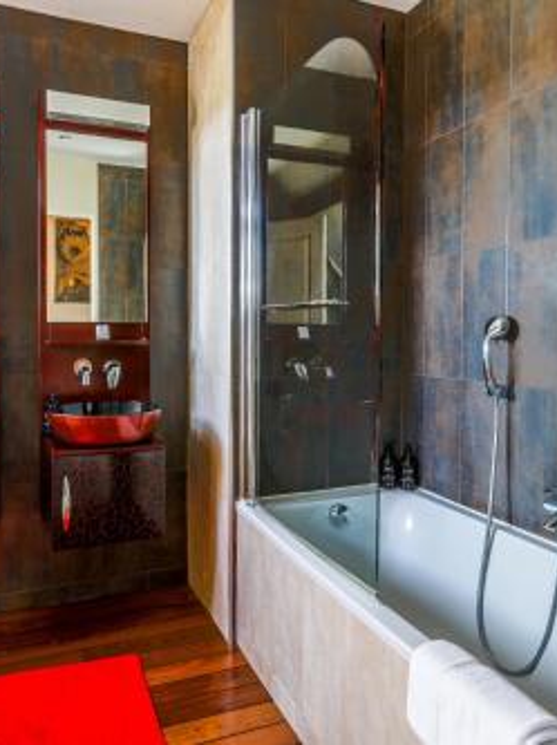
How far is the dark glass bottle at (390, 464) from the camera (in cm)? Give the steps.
Edge pixels: (389, 440), (389, 488)
True size: about 21.1 cm
Size in the image = 488 - 440 = 48 px
Focal length: about 600 px
Depth = focal length * true size / size in the image = 600 * 21.1 / 48 = 263.8 cm
